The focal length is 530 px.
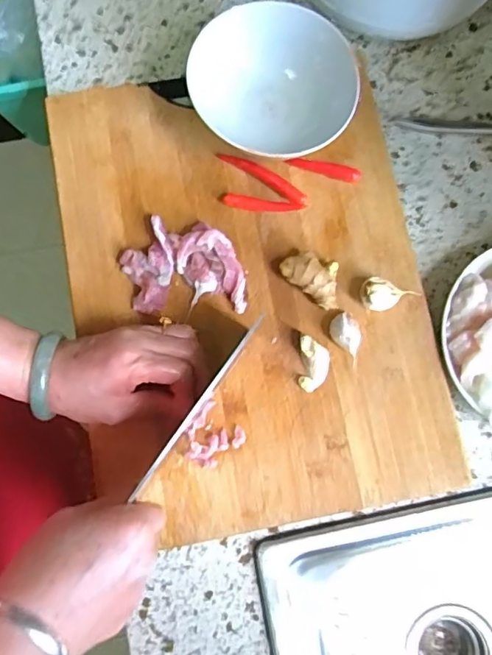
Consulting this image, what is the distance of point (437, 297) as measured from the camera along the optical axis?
47.1 cm

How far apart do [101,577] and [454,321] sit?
0.322m

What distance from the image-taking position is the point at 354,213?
0.454 metres

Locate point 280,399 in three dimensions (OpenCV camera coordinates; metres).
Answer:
(0.028, 0.059, 0.425)

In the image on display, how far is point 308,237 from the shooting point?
1.496 feet

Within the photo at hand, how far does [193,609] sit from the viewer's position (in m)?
0.417

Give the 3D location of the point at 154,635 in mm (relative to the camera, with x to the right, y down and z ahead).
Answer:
(-72, 242, 413)

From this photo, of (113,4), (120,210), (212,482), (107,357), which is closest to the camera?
(107,357)

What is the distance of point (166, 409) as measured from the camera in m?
0.408

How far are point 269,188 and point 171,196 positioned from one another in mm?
86

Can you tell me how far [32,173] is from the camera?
1.311m

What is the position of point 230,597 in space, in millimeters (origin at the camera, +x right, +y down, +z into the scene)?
(-12, 216, 420)

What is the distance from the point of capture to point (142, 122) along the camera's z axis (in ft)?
1.537

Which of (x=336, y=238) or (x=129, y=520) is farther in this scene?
(x=336, y=238)

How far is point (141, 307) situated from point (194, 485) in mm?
147

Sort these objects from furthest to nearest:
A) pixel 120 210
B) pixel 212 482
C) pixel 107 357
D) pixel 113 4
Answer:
pixel 113 4, pixel 120 210, pixel 212 482, pixel 107 357

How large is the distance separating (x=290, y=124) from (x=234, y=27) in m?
0.088

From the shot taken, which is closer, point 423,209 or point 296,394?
point 296,394

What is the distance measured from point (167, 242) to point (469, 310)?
0.254 metres

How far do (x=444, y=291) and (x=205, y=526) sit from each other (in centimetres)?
28.8

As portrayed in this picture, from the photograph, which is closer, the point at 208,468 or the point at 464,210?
the point at 208,468

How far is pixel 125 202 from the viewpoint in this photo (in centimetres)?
45.6

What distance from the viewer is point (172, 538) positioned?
407mm
